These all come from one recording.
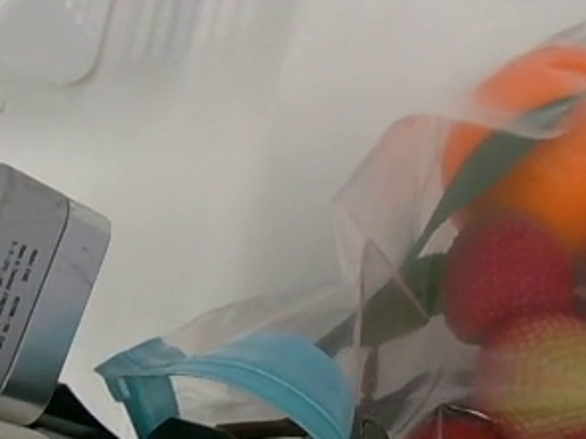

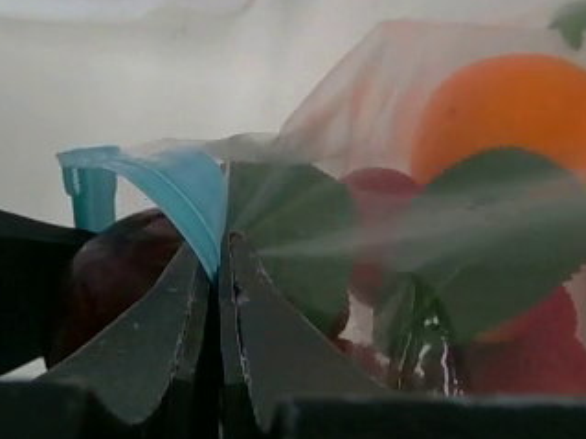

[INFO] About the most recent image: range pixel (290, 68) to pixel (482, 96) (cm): 16.6
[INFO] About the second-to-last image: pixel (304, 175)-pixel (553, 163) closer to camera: pixel (553, 163)
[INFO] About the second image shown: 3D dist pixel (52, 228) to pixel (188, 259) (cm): 8.1
